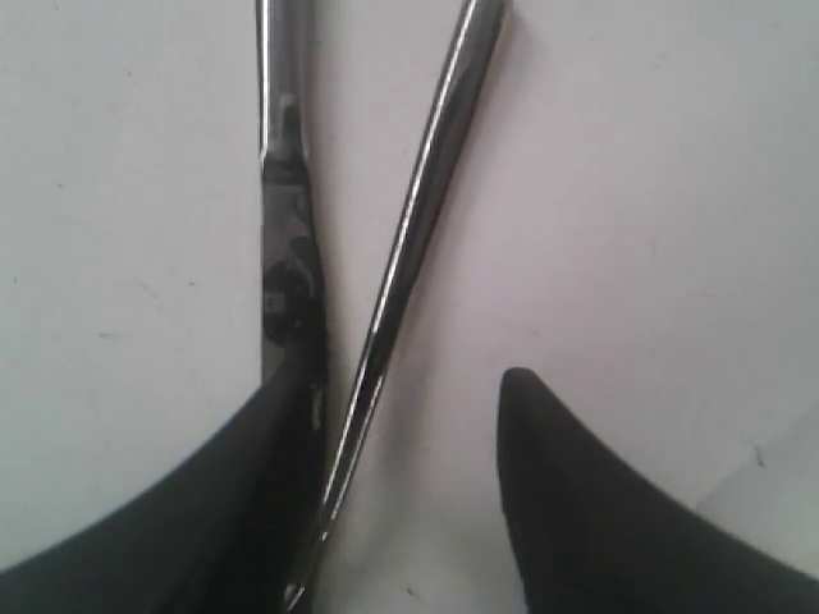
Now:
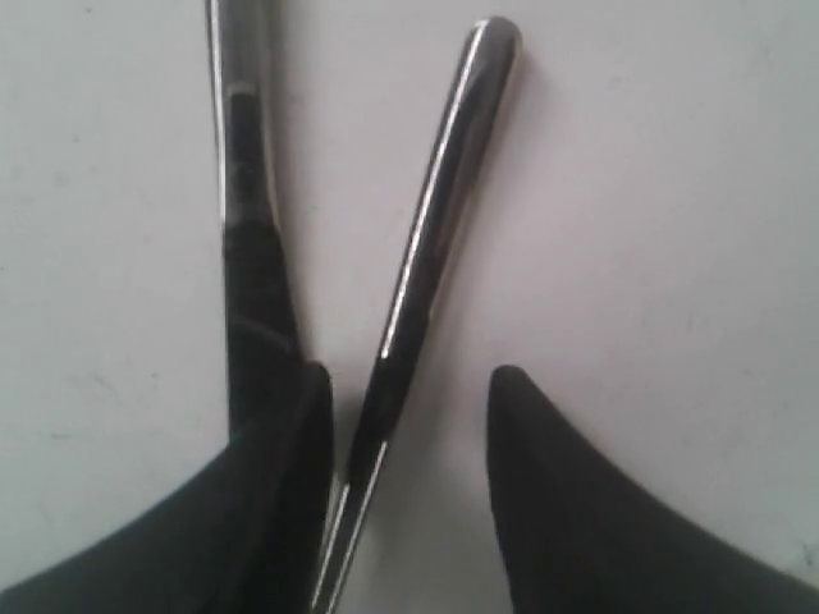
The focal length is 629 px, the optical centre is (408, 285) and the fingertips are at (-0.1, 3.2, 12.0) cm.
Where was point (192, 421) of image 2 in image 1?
[228, 327]
